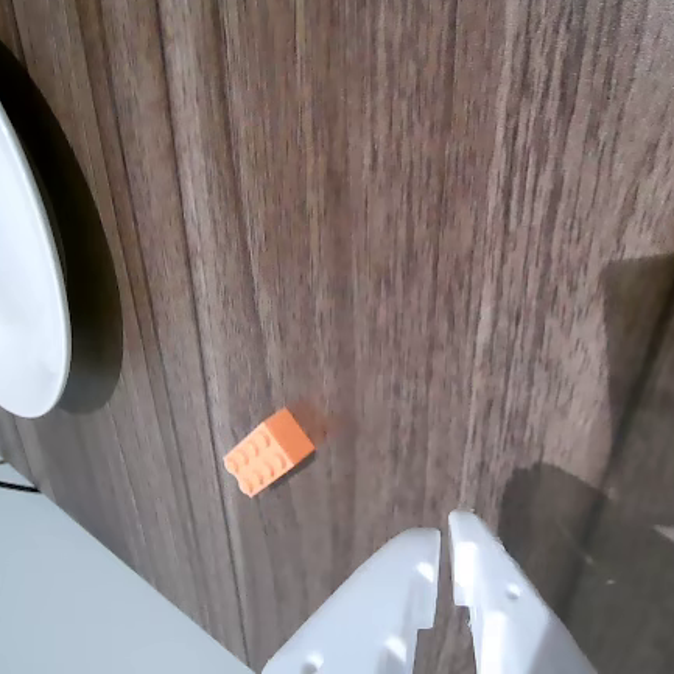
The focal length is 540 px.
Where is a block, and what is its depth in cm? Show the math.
Pixel: (276, 444)
Edge pixels: (252, 433), (282, 474)
Size in the image = √((282 - 252)² + (474 - 433)²) = 51 px
True size ≈ 1.7 cm
Distance = focal length × true size / size in the image = 540 × 1.7 / 51 = 18.0 cm
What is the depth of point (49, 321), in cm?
24.3
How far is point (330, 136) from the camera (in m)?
0.13
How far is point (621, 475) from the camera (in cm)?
11.5
